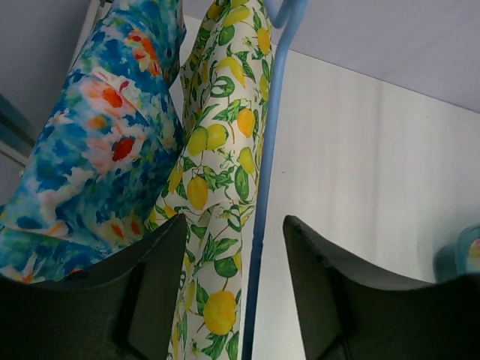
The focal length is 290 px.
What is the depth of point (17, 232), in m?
0.163
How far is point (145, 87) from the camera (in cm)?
22.2
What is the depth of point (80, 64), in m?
0.199
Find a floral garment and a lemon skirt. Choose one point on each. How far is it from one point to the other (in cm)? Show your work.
Floral garment: at (106, 127), depth: about 19.6 cm
Lemon skirt: at (218, 150), depth: about 20.0 cm
Difference in the image plane: about 7.7 cm
Depth difference = 20.0 - 19.6 = 0.4 cm
Total distance = sqrt(difference in the image plane^2 + depth difference^2) = sqrt(7.7^2 + 0.4^2) = 7.7 cm
